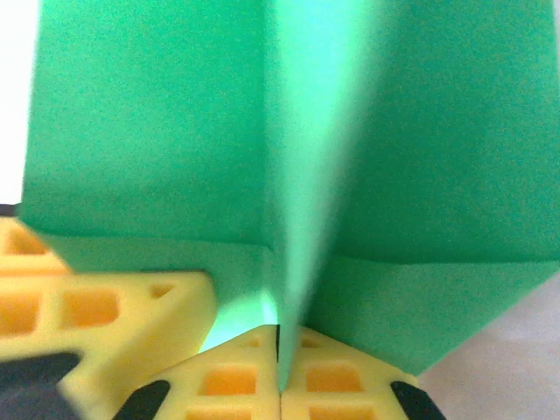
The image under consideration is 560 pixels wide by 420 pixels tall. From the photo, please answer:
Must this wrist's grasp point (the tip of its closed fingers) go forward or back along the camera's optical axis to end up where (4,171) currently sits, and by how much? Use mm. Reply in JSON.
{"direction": "forward", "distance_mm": 88}

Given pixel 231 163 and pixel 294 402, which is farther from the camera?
pixel 231 163

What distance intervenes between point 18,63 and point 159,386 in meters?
0.150

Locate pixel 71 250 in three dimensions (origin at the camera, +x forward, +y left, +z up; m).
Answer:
(0.072, 0.044, -0.008)

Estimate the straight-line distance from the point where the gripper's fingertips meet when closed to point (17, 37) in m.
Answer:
0.155

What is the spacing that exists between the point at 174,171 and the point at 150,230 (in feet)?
0.048

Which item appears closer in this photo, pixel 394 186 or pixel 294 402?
pixel 294 402

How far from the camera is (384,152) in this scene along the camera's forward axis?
0.076 metres

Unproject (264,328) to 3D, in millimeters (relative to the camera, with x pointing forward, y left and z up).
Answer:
(86, 4, -29)

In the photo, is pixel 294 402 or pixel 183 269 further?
pixel 183 269

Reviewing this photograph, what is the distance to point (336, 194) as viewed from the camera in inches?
3.16

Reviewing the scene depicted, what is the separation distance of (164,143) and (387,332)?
6.7cm

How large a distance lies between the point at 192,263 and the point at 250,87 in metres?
0.044

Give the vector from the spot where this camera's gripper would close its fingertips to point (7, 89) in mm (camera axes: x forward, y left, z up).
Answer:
(59, 123, 91)

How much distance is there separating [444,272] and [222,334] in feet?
0.188

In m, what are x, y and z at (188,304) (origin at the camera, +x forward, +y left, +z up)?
(0.074, 0.020, -0.020)

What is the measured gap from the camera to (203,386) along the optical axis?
0.064 meters

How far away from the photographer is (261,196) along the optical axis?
0.286 ft

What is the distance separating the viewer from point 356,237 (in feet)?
0.270

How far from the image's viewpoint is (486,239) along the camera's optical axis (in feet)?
0.242

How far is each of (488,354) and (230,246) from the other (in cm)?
6.3

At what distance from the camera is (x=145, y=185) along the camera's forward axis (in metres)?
0.077

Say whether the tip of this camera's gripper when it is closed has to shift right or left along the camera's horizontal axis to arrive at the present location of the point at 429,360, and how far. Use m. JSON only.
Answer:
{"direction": "right", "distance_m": 0.034}

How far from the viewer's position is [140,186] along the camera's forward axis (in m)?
0.077

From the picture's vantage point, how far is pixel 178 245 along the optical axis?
0.081m
